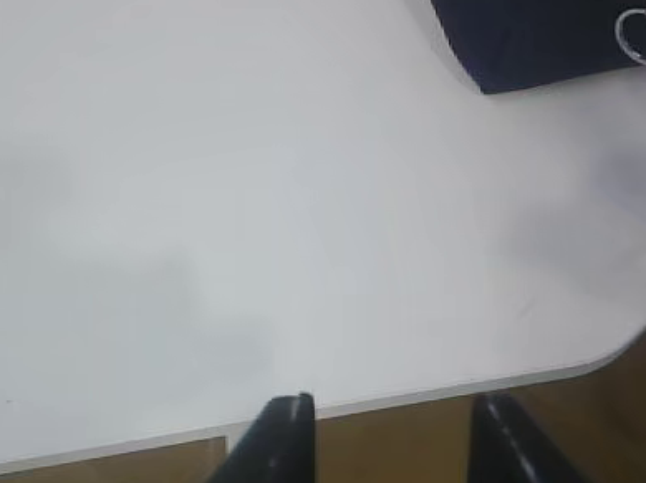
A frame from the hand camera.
The range from the camera to the spot at (22, 90) is 46.1 centimetres.
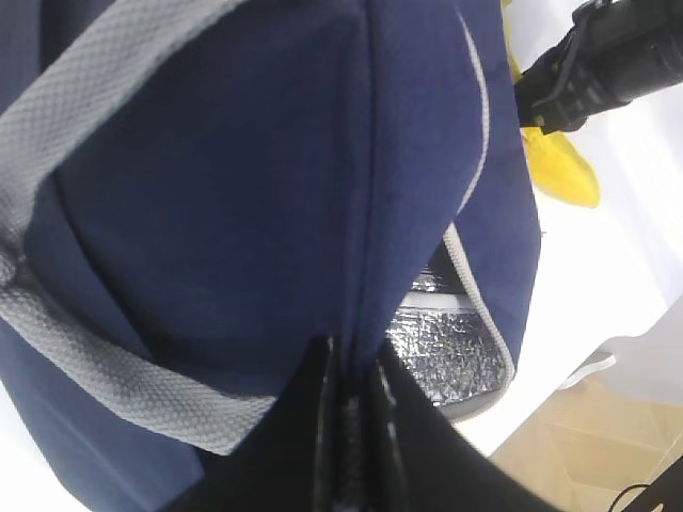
The range from the camera to the spot at (270, 484) is 6.5 centimetres.
